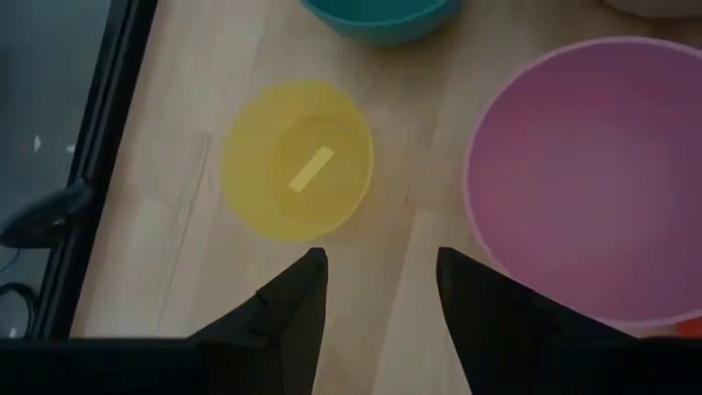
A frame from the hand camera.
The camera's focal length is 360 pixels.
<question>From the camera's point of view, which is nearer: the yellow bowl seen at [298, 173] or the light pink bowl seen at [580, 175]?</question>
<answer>the light pink bowl</answer>
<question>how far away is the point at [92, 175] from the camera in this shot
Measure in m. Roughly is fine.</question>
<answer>around 0.34 meters</answer>
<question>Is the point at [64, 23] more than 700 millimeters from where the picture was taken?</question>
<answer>no</answer>
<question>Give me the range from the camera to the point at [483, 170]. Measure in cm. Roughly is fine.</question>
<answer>around 22 centimeters</answer>
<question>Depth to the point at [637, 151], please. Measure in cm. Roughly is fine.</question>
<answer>around 24 centimeters</answer>
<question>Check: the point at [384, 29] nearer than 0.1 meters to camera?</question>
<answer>no</answer>
